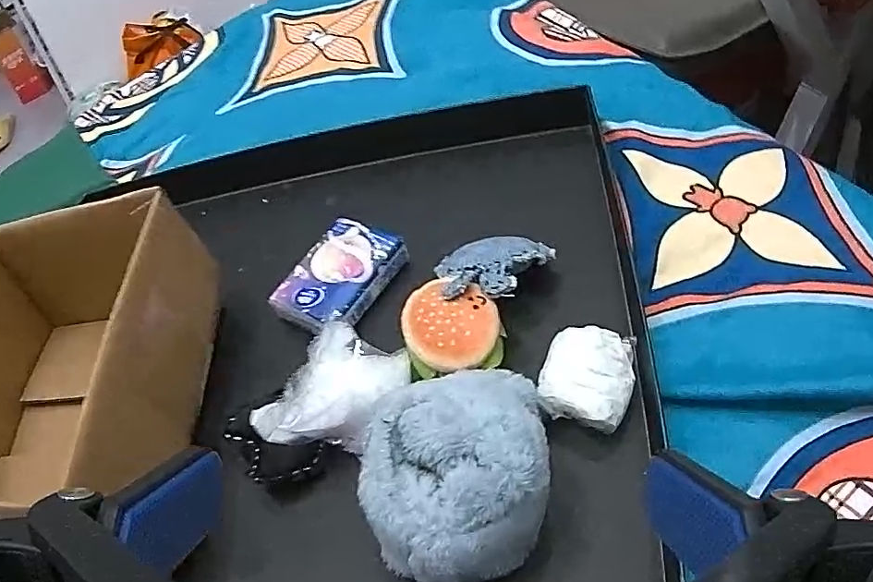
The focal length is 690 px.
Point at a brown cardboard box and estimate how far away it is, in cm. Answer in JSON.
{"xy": [63, 364], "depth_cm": 41.1}
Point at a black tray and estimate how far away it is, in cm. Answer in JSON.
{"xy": [294, 568], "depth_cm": 30.2}
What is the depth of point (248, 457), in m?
0.334
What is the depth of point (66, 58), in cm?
143.2
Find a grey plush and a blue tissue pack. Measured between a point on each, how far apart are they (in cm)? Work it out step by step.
Grey plush: pixel (453, 480), depth ~ 25.1 cm
Blue tissue pack: pixel (340, 276), depth ~ 38.9 cm
Difference across the image ~ 9.9 cm
Depth difference = 38.9 - 25.1 = 13.8 cm
Total distance = sqrt(difference across the image**2 + depth difference**2) = sqrt(9.9**2 + 13.8**2) = 17.0 cm
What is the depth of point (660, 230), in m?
0.384
